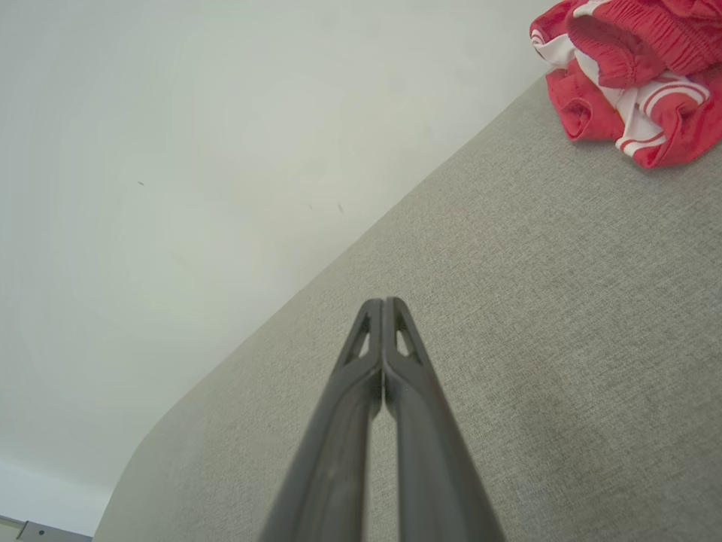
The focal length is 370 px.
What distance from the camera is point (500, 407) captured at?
0.181m

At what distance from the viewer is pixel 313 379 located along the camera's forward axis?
323 mm

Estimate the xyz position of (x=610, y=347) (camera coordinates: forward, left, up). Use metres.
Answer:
(0.161, -0.118, -0.036)

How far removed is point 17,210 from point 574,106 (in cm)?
79.0

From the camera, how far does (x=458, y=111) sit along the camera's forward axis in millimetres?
544

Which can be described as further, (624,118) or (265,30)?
(265,30)

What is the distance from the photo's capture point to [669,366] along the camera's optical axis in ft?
0.456

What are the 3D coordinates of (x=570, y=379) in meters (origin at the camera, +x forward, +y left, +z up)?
(0.165, -0.100, -0.052)

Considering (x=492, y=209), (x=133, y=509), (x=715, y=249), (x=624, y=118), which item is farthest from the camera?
(x=133, y=509)

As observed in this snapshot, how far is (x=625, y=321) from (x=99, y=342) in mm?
866

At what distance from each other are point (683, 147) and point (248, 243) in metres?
0.588

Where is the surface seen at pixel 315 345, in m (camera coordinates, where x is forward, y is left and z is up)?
(0.370, 0.045, -0.075)

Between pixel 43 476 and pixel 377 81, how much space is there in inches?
47.75

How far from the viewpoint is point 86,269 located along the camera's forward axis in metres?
0.675

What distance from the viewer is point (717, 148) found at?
18.6 cm

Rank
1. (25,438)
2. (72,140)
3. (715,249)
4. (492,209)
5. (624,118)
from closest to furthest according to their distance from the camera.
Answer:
1. (715,249)
2. (624,118)
3. (492,209)
4. (72,140)
5. (25,438)

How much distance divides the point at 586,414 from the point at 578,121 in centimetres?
21.7

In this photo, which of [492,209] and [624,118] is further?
[492,209]

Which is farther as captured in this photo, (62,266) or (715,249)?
(62,266)

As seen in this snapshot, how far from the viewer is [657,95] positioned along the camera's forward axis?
0.211 meters

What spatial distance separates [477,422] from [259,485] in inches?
7.64

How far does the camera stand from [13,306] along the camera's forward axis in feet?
2.321

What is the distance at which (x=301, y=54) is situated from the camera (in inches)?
20.41
